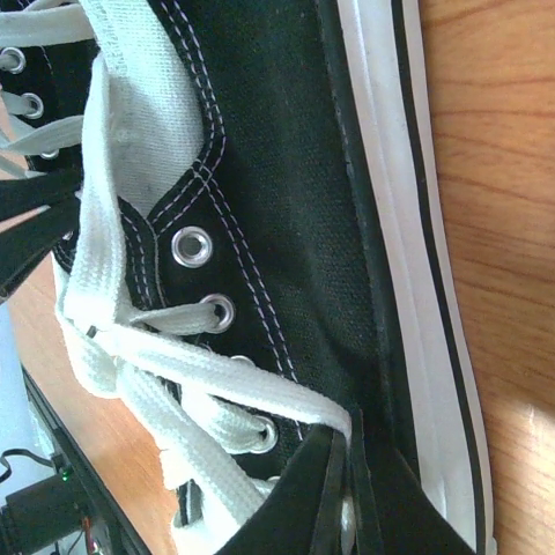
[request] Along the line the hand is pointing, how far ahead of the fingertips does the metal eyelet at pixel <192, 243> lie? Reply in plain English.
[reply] 3.6 cm along the approach axis.
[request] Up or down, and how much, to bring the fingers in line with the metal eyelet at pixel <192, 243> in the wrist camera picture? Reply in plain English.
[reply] Moving 2.9 cm up aligns it.
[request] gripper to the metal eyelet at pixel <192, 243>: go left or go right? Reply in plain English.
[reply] It's left for the metal eyelet at pixel <192, 243>.
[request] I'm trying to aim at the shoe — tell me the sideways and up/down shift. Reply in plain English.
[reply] Just 2.7 cm to the left and 3.2 cm up.
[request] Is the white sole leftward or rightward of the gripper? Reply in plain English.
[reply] I'm going with right.
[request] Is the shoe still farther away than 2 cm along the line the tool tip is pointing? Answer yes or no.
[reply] yes
